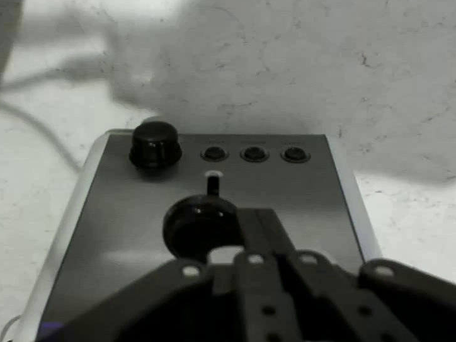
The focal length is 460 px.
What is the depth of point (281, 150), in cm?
25.7
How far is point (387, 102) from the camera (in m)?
0.283
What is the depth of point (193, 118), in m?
0.301
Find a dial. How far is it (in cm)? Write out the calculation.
Location: (155, 145)
Edges: (155, 121), (155, 171)
Apparent span = 171 - 121 = 50 px
Actual span ≈ 2.8 cm
Distance from the camera = focal length × actual span / apparent span = 460 × 2.8 / 50 = 25.8 cm
